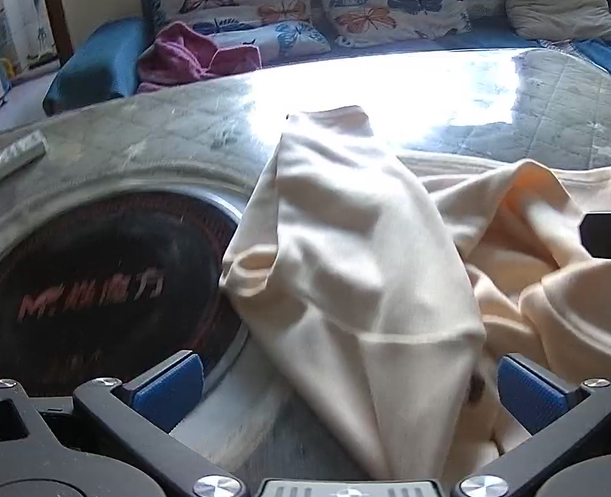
Prompt: Is the distance from the camera to point 320,57 smaller than the distance from the camera to point 467,254?
Response: No

Prompt: Is the distance from the camera to point 490,321 smaller than the distance from the camera to point 286,201?
Response: Yes

Prompt: Is the distance from the camera to point 16,22 smaller than the distance from the camera to point 230,15?
Response: No

Prompt: What is the distance between the camera and point 56,29?
Response: 1.68m

